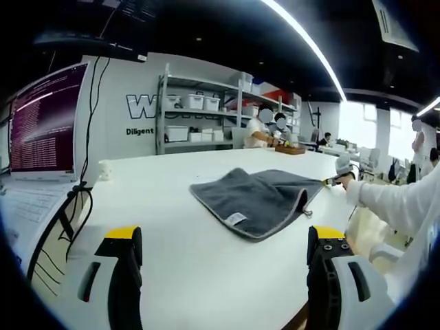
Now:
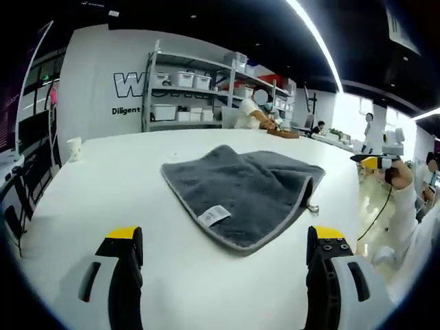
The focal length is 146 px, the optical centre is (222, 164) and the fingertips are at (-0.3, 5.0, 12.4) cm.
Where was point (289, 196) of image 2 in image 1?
[288, 204]
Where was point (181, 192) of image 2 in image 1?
[209, 204]
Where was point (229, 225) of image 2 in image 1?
[246, 224]
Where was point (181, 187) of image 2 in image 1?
[209, 201]
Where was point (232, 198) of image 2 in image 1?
[247, 207]
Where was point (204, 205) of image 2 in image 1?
[227, 213]
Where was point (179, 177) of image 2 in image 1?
[205, 194]
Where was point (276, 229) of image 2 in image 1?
[278, 226]
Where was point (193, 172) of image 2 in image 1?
[216, 190]
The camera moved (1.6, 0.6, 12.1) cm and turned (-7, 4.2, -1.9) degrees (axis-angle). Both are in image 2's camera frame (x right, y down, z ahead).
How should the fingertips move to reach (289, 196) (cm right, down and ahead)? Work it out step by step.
Match in image 1: (288, 204)
Lens distortion: too large to triangulate
Estimated depth ≈ 27.2 cm
Right of the camera ≈ 13.8 cm
Down from the camera ≈ 6.6 cm
Offset = (right, down, depth) - fingertips = (13.8, 6.6, 27.2) - (-0.3, 5.0, 12.4) = (14.1, 1.6, 14.8) cm
Between the fingers? no
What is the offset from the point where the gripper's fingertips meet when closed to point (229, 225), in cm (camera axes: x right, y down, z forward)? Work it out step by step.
Match in image 1: (246, 224)
Lens distortion: too large to triangulate
Estimated depth ≈ 21.3 cm
Right of the camera ≈ 1.0 cm
Down from the camera ≈ 9.5 cm
Offset = (right, down, depth) - fingertips = (1.0, 9.5, 21.3) - (-0.3, 5.0, 12.4) = (1.3, 4.5, 8.9) cm
Between the fingers? no
